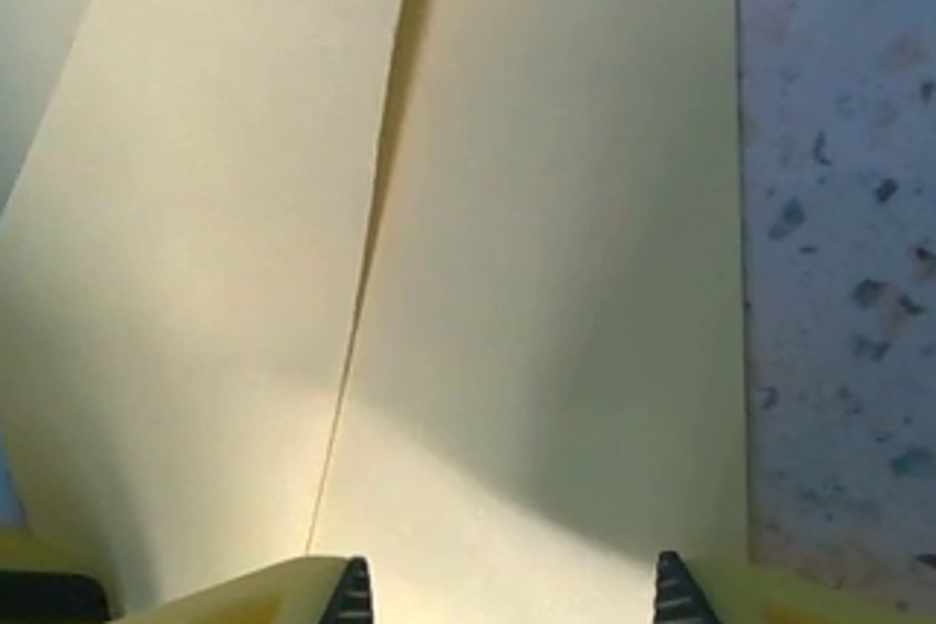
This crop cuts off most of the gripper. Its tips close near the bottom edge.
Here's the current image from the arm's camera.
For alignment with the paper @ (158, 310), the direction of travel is left.
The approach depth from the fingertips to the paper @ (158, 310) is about 0.04 metres.
